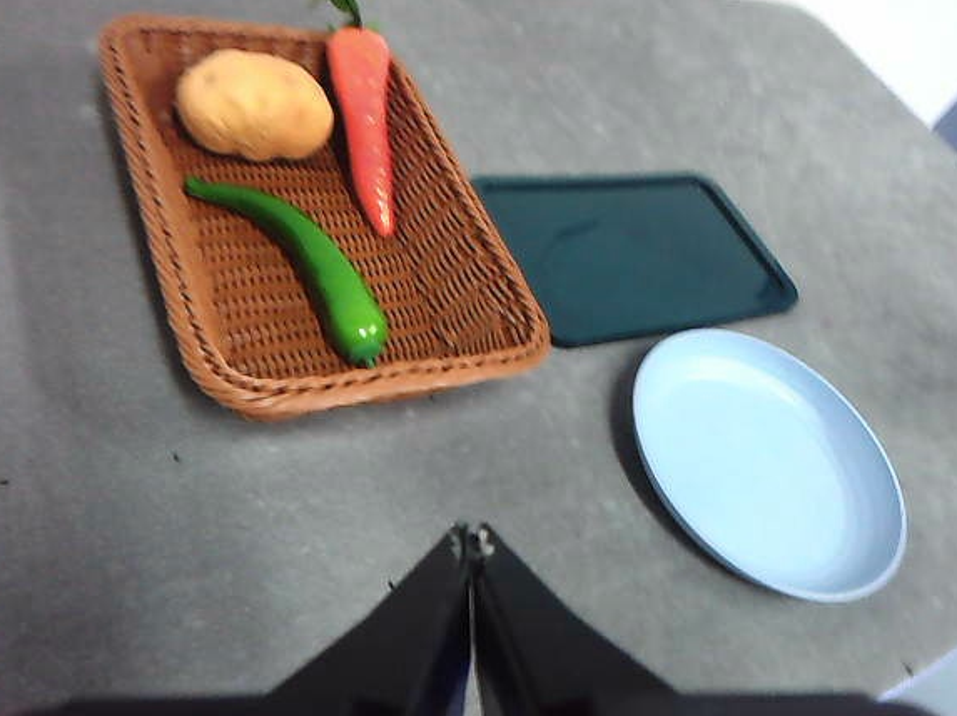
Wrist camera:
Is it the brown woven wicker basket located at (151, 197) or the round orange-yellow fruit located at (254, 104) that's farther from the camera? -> the round orange-yellow fruit
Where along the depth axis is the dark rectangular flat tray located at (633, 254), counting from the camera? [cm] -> around 59.7 centimeters
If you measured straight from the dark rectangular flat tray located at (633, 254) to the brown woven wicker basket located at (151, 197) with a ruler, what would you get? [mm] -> around 361 millimeters
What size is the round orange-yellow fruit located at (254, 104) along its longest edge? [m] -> around 0.090 meters
